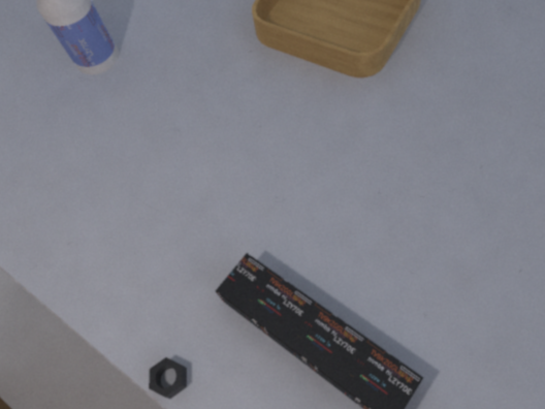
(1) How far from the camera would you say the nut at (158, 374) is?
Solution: 18.6 inches
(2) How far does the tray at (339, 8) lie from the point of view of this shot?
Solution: 26.7 inches
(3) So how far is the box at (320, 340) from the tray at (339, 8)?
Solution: 18.3 inches
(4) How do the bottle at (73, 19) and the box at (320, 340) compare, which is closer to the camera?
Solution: the box
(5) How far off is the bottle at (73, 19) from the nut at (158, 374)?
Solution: 16.9 inches
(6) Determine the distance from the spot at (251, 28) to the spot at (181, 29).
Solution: 4.0 inches
